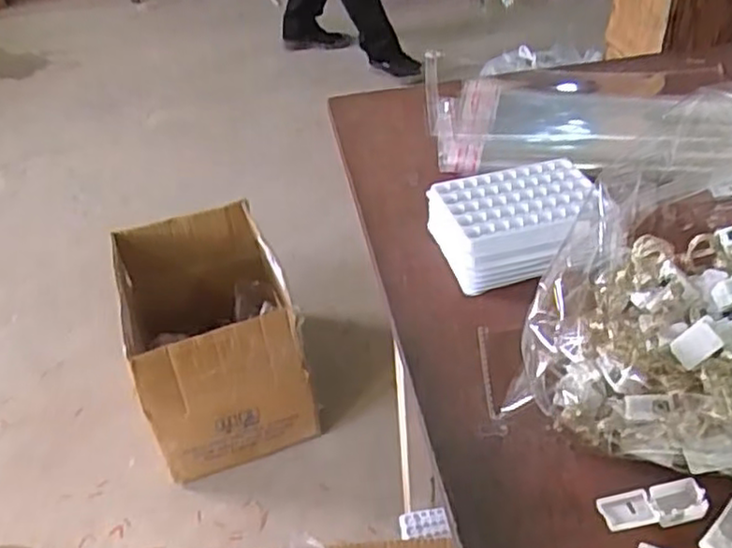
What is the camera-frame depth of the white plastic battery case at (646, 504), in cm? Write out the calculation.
Edge pixels: (603, 518), (706, 494)
Actual size across the line of sight: about 5.6 cm
Size in the image = sqrt((706 - 603)^2 + (518 - 494)^2) = 106 px
Focal length: about 690 px
Distance = focal length * actual size / size in the image = 690 * 5.6 / 106 = 36.5 cm
